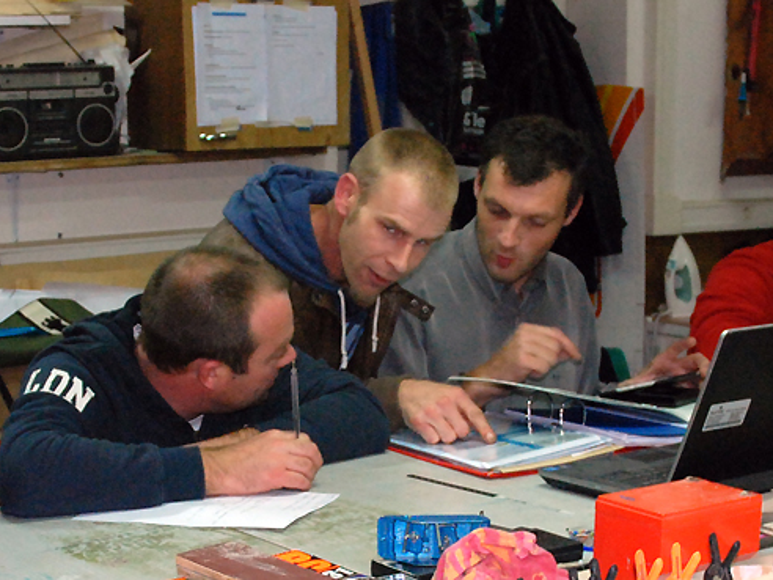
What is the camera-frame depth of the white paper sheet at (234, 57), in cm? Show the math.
Edge pixels: (234, 3), (240, 124)
Physical span parallel to the image plane ≈ 37.0 cm
Span in the image = √((240 − 234)² + (124 − 3)²) = 121 px
Focal length ≈ 1180 px
Depth = focal length × physical span / span in the image = 1180 × 37.0 / 121 = 360.8 cm
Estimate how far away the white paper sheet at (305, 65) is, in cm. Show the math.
Edge pixels: (295, 8), (295, 126)
Physical span parallel to the image plane ≈ 38.0 cm
Span in the image = 126 − 8 = 118 px
Depth = focal length × physical span / span in the image = 1180 × 38.0 / 118 = 380.0 cm
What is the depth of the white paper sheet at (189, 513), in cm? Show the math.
Edge pixels: (80, 515), (307, 515)
Physical span parallel to the image plane ≈ 32.7 cm
Span in the image = 307 − 80 = 227 px
Depth = focal length × physical span / span in the image = 1180 × 32.7 / 227 = 170.0 cm
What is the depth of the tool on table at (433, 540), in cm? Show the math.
Edge pixels: (376, 527), (490, 525)
Physical span parallel to the image plane ≈ 13.6 cm
Span in the image = √((490 − 376)² + (527 − 525)²) = 114 px
Depth = focal length × physical span / span in the image = 1180 × 13.6 / 114 = 140.8 cm
